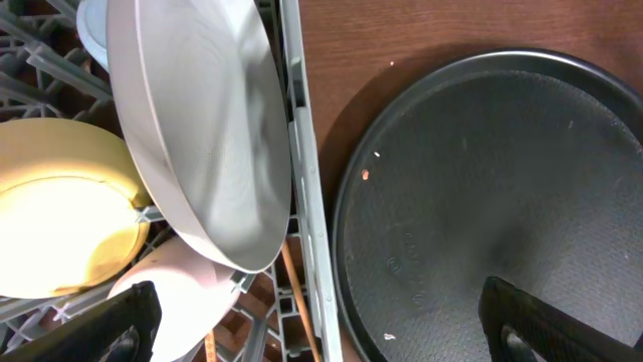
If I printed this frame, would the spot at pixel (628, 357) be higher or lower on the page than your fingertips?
In the frame, the spot at pixel (628, 357) appears lower than the fingertips.
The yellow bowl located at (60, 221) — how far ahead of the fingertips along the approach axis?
Looks like 9 cm.
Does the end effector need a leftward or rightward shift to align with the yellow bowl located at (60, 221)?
Hmm, left.
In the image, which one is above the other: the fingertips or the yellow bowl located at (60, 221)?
In the image, the yellow bowl located at (60, 221) is above the fingertips.
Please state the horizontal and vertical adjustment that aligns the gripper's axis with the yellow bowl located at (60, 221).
The gripper should go 16 cm to the left and 3 cm down.
